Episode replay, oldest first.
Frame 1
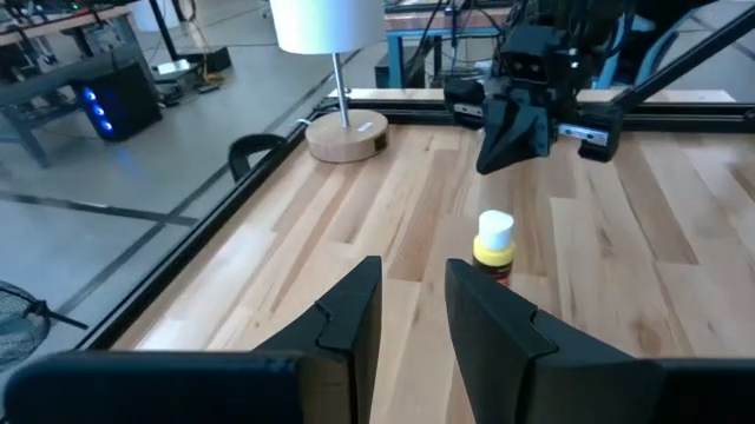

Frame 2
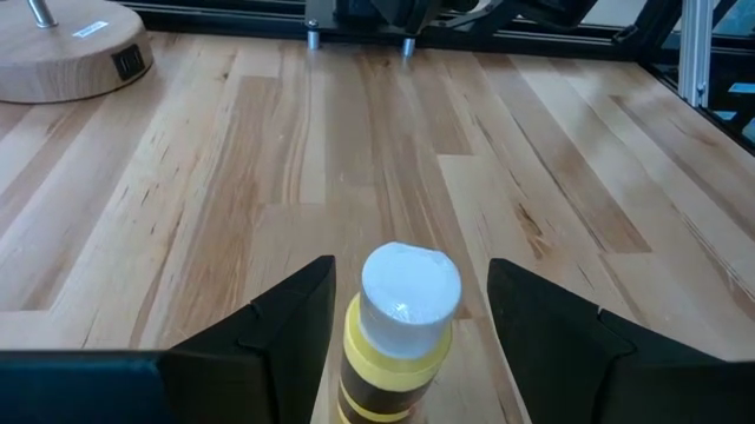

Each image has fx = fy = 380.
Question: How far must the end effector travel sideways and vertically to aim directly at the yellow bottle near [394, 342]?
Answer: 0.006 m left; 0.013 m down

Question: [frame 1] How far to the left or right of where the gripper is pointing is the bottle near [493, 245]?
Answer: 0.081 m right

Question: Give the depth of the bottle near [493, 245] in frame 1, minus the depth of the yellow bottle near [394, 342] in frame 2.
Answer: 0.205 m

